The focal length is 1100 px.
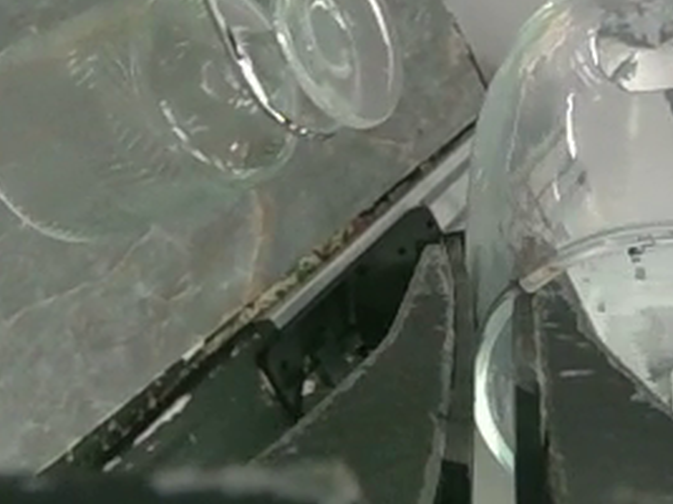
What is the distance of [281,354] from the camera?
712 millimetres

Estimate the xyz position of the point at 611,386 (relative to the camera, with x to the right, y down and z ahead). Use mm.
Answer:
(24, 12, 93)

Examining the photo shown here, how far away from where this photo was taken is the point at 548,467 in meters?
0.076

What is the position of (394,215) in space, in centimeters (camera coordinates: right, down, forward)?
(4.5, -2.8, 80.9)

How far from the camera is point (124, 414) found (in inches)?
25.06

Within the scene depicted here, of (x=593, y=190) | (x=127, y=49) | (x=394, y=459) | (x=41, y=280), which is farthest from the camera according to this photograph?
(x=41, y=280)

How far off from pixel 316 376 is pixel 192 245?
119 millimetres

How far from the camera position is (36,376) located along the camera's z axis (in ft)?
1.983

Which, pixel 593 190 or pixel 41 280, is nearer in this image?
pixel 593 190

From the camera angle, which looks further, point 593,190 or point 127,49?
point 127,49

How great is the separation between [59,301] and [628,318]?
0.517m

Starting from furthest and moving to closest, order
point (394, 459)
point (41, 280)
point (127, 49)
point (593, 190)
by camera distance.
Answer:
1. point (41, 280)
2. point (127, 49)
3. point (593, 190)
4. point (394, 459)

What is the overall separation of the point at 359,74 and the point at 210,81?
4.1 cm

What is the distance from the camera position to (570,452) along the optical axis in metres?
0.079

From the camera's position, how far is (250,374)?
0.697 m

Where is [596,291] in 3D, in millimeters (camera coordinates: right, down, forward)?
(32, 5, 132)

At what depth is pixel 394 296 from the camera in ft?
2.491

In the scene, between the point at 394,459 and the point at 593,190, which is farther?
the point at 593,190

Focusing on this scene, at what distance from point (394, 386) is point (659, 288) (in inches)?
2.08

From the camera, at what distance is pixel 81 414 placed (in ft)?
2.026

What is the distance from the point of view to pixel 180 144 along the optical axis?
1.020 ft

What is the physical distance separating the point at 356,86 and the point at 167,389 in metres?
0.384

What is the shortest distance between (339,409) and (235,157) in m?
0.233
